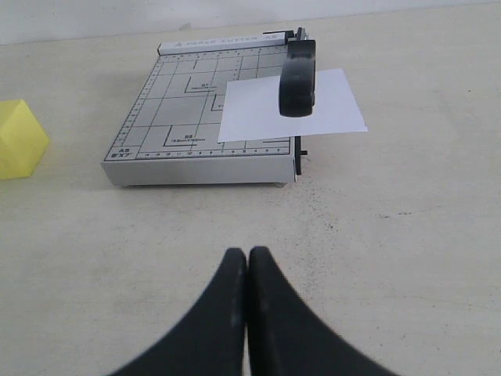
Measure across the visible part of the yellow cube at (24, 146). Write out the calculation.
True size ≈ 8.1 cm
Endpoints: (24, 101), (24, 176)
Size in the image = 176 - 101 = 75 px
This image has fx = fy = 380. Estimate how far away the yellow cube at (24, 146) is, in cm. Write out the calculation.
Distance = focal length · true size / size in the image = 380 · 8.1 / 75 = 41.0 cm
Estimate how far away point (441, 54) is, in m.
0.481
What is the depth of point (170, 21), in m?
0.637
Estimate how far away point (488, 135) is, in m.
0.367
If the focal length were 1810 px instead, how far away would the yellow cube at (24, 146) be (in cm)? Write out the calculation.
Distance = focal length · true size / size in the image = 1810 · 8.1 / 75 = 195.5 cm
